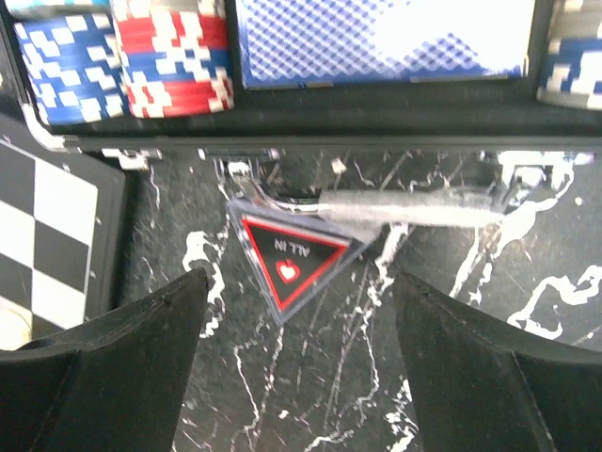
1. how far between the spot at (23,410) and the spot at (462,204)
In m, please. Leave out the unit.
0.147
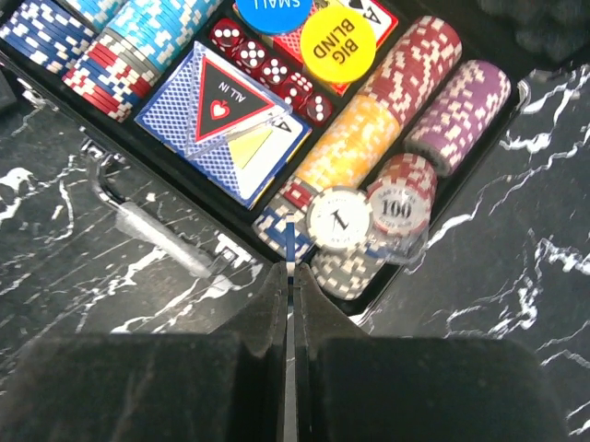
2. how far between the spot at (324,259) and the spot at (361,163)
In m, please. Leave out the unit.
0.064
